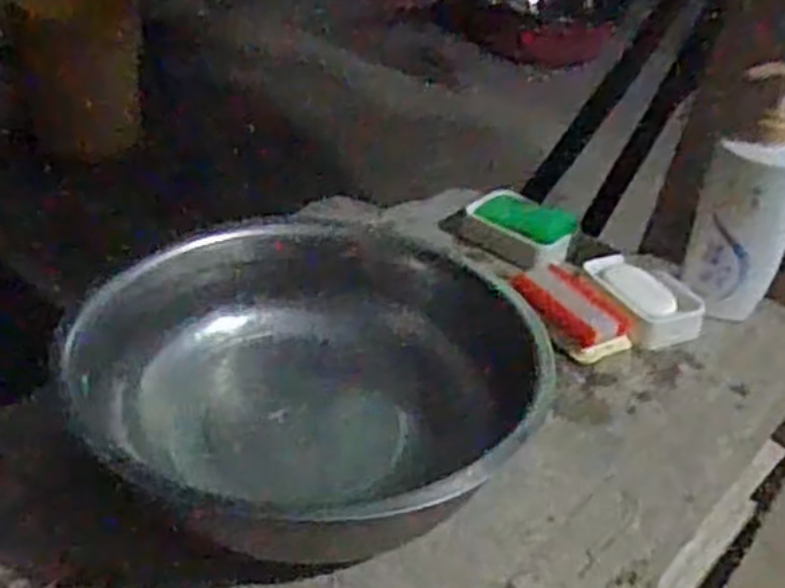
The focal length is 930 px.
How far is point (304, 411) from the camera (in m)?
0.720
